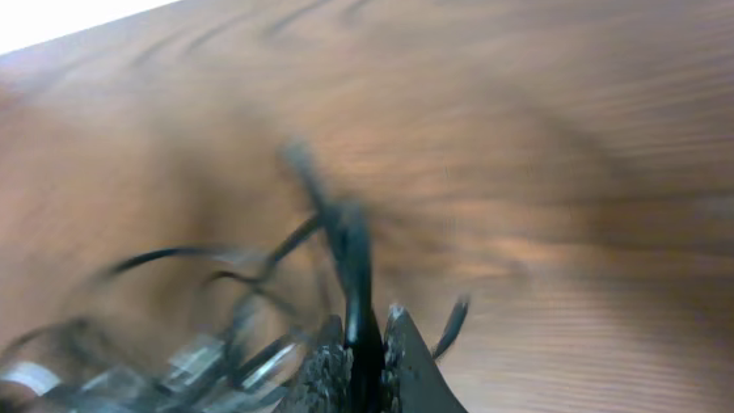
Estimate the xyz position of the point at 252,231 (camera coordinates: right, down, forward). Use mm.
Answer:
(-98, 21, 359)

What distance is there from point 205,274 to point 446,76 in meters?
0.262

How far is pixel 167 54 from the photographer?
501 mm

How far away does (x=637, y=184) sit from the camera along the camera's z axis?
270mm

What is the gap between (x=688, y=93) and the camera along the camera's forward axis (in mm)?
279

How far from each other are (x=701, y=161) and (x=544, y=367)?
0.518ft

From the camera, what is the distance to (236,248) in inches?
14.13

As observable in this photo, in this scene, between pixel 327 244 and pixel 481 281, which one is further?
pixel 327 244

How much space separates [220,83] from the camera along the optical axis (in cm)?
44.5

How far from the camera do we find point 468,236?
0.294 meters

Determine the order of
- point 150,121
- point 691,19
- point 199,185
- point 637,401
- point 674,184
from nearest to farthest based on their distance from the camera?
point 637,401 < point 674,184 < point 691,19 < point 199,185 < point 150,121

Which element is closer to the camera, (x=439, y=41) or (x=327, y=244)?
(x=327, y=244)

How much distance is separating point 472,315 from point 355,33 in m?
0.278

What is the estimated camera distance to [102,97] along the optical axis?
1.693 ft

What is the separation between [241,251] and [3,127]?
48.7cm

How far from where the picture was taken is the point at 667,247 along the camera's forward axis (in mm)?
252

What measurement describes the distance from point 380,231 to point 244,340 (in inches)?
5.27

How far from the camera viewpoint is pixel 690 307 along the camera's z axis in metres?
0.238

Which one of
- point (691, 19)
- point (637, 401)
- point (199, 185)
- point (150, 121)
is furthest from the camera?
point (150, 121)

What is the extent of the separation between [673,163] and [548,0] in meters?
0.164

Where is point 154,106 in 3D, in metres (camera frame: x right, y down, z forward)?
(-0.241, -0.113, 0.471)

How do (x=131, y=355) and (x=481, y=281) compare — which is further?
(x=131, y=355)

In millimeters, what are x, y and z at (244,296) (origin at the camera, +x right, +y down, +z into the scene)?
(-98, 72, 338)
